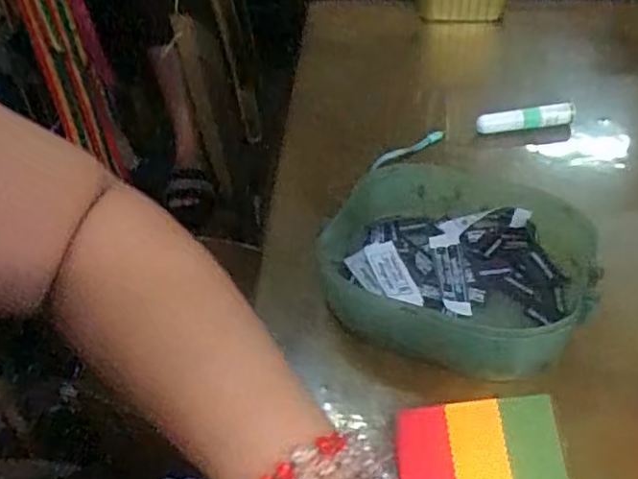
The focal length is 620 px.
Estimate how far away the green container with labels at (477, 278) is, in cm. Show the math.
Endpoints: (342, 202), (573, 330)
True span ~ 17.2 cm
Span in the image = sqrt((573 - 342)**2 + (330 - 202)**2) = 264 px
Depth = focal length * true span / span in the image = 620 * 17.2 / 264 = 40.4 cm
